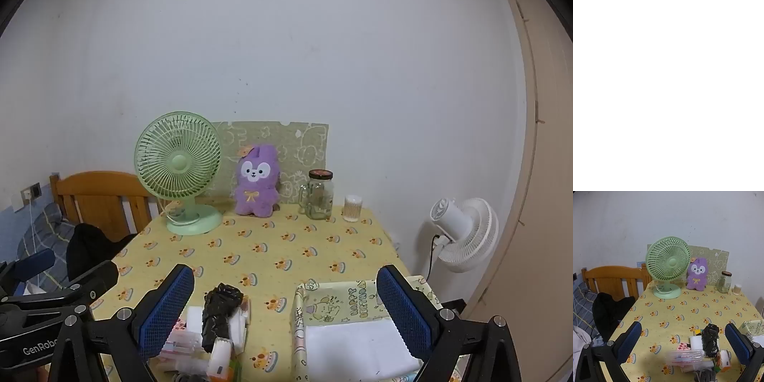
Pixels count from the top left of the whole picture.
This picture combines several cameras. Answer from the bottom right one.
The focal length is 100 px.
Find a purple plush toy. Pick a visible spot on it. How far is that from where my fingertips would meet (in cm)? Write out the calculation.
Where the fingertips would meet: at (682, 319), depth ~ 13.1 cm
Purple plush toy: at (697, 275), depth ~ 62.0 cm
Ahead = object depth - fingertip depth = 62.0 - 13.1 = 48.9 cm
Right of the fingertips ~ 9.1 cm
Down from the fingertips ~ -15.3 cm
Total distance = sqrt(ahead**2 + right**2 + down**2) = sqrt(48.9**2 + 9.1**2 + (-15.3)**2) = 52.0 cm
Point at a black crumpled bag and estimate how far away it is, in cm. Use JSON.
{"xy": [710, 340], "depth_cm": 24.6}
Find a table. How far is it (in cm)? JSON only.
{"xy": [675, 310], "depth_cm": 46.7}
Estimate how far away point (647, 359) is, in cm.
23.8
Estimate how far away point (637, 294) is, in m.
0.811
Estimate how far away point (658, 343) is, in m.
0.298
